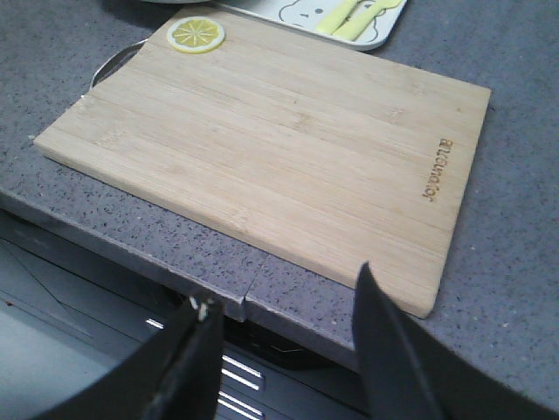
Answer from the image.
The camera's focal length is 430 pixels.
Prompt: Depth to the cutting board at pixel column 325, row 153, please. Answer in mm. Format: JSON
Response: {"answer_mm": 348}

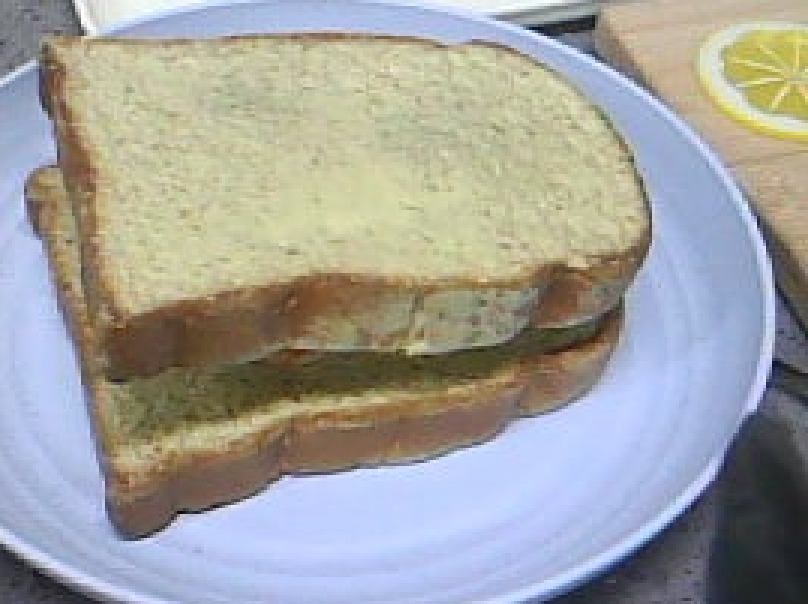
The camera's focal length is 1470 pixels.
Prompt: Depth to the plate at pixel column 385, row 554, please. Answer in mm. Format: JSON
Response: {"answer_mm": 335}

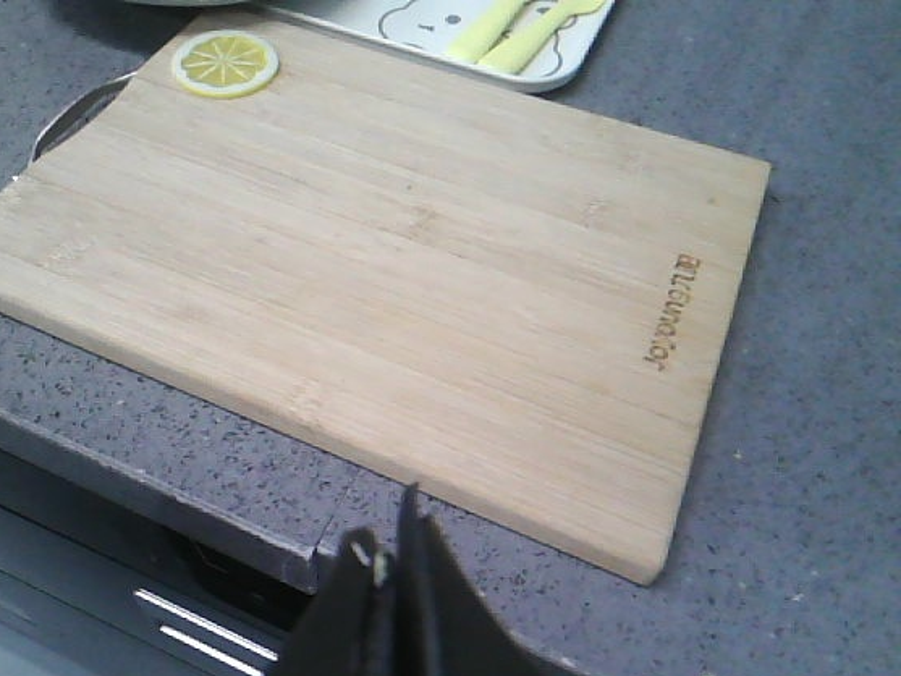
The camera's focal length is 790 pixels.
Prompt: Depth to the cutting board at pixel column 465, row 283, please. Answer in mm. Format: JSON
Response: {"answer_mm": 348}

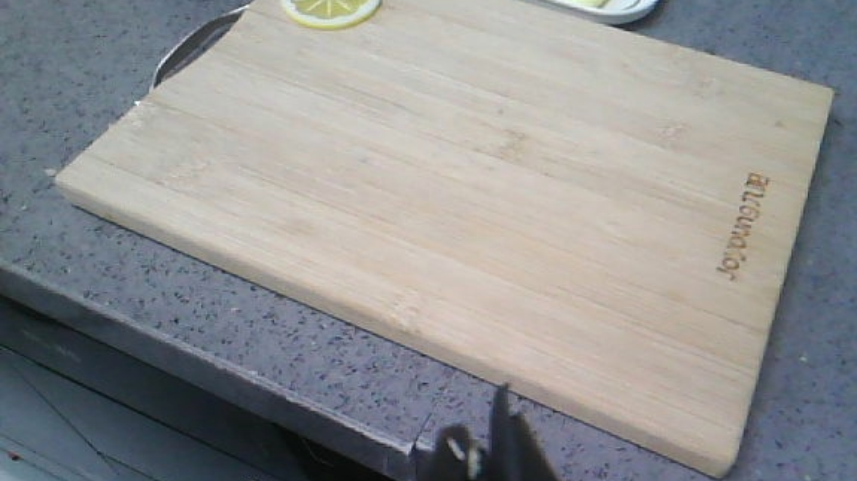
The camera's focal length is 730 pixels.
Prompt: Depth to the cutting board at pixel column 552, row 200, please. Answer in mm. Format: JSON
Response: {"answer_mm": 348}

